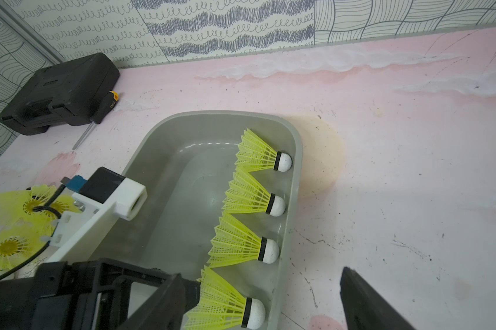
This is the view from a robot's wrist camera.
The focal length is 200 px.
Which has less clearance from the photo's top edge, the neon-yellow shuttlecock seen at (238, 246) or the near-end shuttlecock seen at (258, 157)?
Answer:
The near-end shuttlecock
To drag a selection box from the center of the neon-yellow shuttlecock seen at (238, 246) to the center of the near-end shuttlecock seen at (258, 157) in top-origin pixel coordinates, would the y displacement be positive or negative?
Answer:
Negative
